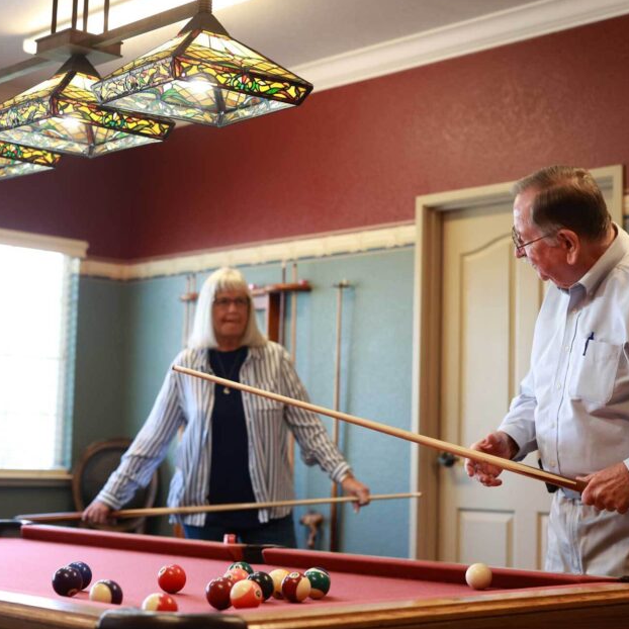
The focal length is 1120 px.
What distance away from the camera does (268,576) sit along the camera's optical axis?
2.05m

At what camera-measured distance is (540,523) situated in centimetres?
436

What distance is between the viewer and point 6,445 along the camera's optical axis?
18.8ft

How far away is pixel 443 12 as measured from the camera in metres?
4.54

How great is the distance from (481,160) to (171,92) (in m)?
1.90

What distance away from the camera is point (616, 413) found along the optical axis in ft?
8.43

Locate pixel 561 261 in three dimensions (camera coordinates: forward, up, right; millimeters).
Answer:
(2683, 128, 594)

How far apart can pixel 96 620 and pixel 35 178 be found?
15.4 ft

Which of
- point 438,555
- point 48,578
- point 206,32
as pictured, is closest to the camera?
point 48,578

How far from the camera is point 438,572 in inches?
92.4

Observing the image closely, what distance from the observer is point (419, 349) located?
15.5 ft

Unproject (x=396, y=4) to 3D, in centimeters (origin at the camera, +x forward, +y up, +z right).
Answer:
(446, 124, 33)

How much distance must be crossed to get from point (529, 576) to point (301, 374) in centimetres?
305

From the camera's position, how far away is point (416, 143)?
486 cm

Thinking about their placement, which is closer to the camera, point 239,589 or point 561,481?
point 239,589

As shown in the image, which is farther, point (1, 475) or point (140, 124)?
point (1, 475)

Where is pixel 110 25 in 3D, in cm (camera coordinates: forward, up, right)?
(472, 122, -86)

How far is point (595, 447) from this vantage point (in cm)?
259

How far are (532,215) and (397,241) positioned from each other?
2193mm

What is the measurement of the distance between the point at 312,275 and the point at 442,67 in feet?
3.68

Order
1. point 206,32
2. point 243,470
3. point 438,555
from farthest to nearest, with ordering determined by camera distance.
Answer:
point 438,555 > point 243,470 > point 206,32

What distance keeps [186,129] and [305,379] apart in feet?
5.42
